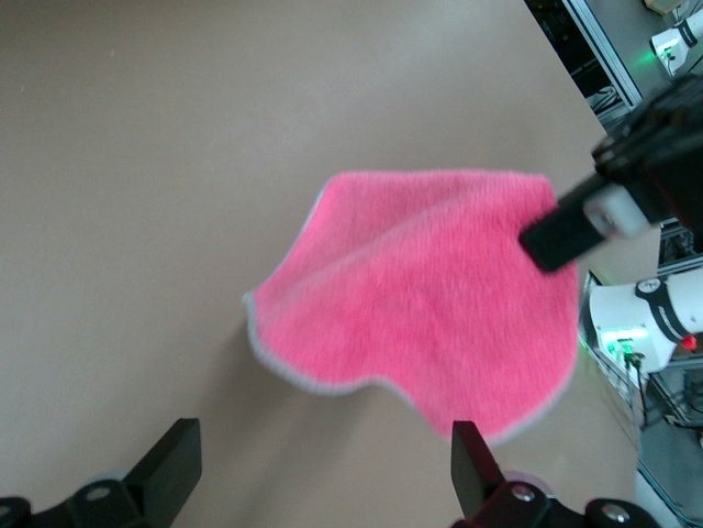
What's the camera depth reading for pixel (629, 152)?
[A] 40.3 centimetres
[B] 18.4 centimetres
B
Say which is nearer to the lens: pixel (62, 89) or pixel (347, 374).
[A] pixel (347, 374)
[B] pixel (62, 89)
A
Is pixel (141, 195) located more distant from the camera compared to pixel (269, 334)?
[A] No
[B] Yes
B
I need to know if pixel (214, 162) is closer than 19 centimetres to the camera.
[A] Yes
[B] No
B
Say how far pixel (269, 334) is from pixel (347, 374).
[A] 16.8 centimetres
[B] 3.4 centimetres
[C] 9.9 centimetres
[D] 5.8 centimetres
D
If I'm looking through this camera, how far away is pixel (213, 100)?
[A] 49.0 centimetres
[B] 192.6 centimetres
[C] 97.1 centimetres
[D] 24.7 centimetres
A
